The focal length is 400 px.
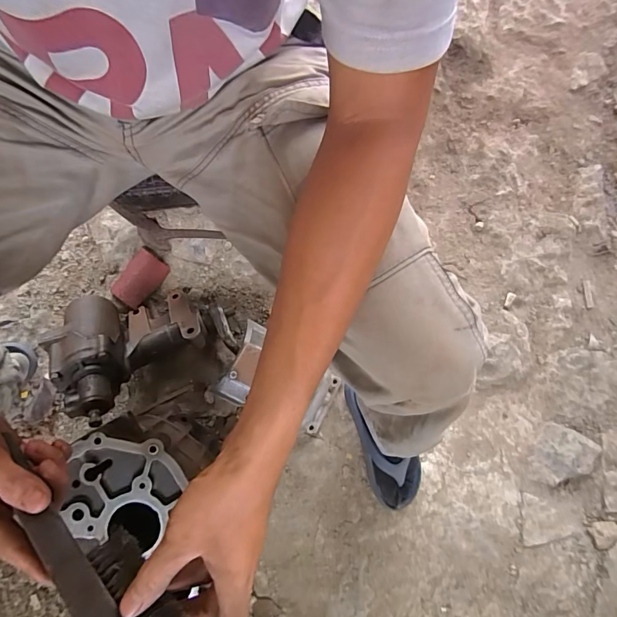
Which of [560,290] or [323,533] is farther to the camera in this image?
[560,290]

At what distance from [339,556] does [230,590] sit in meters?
0.545

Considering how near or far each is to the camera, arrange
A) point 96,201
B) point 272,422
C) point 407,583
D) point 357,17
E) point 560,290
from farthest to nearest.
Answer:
1. point 560,290
2. point 407,583
3. point 96,201
4. point 272,422
5. point 357,17

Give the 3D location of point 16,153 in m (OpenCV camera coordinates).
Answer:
(-0.264, -0.140, 0.365)

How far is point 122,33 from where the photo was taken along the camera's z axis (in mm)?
276

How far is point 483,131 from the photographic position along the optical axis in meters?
0.826

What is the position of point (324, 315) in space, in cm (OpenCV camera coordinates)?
(1.1, 0.4, 26.5)

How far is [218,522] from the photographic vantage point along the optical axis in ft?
0.810

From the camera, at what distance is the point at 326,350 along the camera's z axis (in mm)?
268

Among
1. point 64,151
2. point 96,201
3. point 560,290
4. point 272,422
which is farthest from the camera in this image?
point 560,290

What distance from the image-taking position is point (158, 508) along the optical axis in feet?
1.576

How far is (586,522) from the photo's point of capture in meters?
0.725

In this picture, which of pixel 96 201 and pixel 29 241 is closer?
pixel 29 241

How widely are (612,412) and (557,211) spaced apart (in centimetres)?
40.3

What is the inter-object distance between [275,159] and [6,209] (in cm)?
26.5

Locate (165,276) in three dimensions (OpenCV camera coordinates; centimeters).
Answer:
(-26.8, -6.0, 75.5)

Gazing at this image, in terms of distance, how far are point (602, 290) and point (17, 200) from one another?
38.55 inches

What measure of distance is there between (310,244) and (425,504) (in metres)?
0.653

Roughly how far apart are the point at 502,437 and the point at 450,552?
226mm

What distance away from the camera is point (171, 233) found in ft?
2.249

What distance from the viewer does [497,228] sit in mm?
810

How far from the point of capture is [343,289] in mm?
268

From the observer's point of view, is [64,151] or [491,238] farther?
[491,238]
